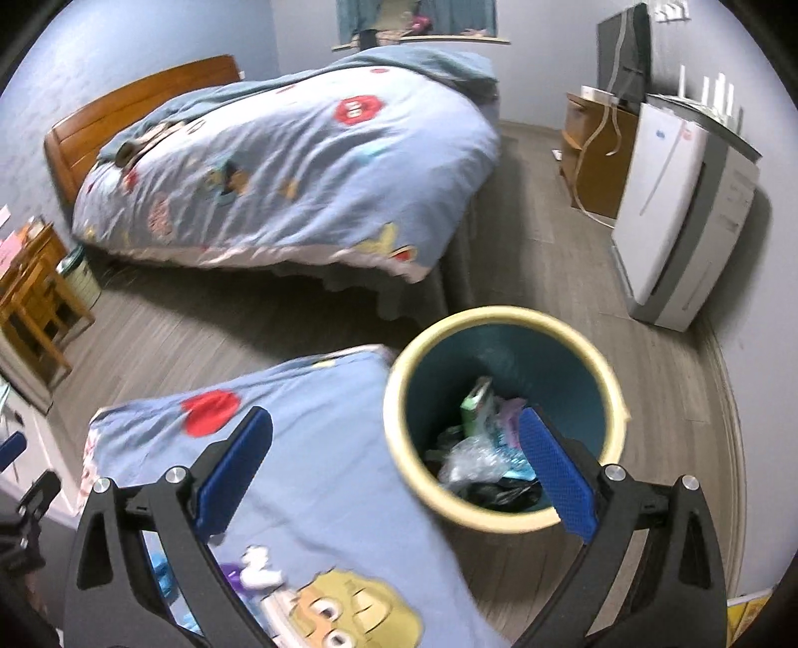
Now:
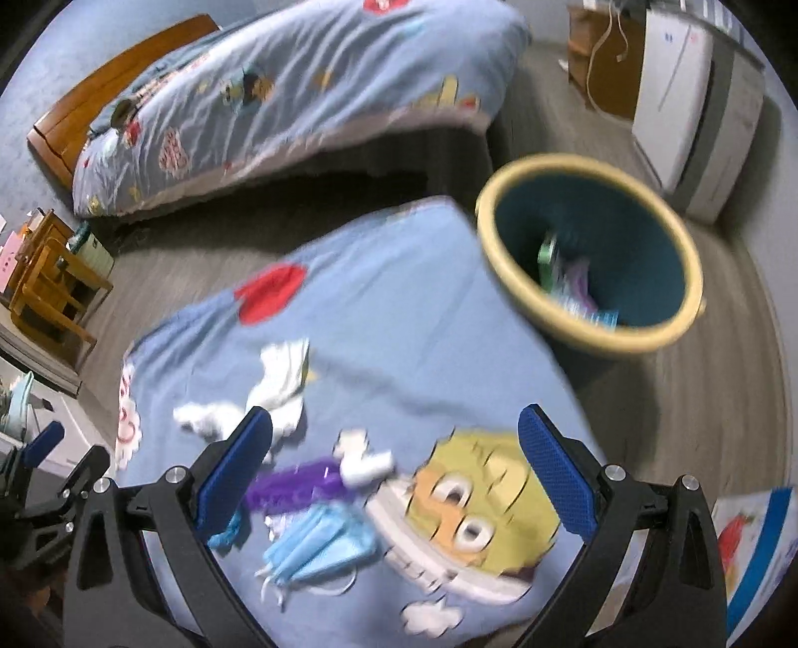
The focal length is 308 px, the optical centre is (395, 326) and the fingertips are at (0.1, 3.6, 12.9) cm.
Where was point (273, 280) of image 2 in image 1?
[214, 401]
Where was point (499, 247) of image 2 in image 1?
[398, 421]
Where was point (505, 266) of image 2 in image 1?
[397, 443]
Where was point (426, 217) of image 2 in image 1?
[349, 369]
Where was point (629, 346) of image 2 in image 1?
[522, 526]
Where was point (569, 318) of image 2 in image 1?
[446, 503]
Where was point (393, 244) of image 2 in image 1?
[316, 391]
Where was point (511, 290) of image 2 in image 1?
[398, 469]
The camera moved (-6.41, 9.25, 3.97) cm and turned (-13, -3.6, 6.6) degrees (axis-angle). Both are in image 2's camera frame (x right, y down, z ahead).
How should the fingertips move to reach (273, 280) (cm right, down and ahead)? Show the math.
Match in image 1: (214, 401)
Lens distortion: too large to triangulate
Estimated depth ≈ 31.9 cm
Right of the camera ≈ -13.5 cm
Down from the camera ≈ -5.1 cm
From the fingertips = (right, down, depth) − fingertips = (-13.5, -5.1, 31.9) − (0.1, 3.6, 12.9) = (-13.6, -8.7, 19.0) cm
Between the fingers? no
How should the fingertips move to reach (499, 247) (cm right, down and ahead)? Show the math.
Match in image 1: (398, 421)
Lens distortion: too large to triangulate
Estimated depth ≈ 25.6 cm
Right of the camera ≈ 9.3 cm
Down from the camera ≈ -7.1 cm
From the fingertips = (right, down, depth) − fingertips = (9.3, -7.1, 25.6) − (0.1, 3.6, 12.9) = (9.2, -10.7, 12.7) cm
Between the fingers? no
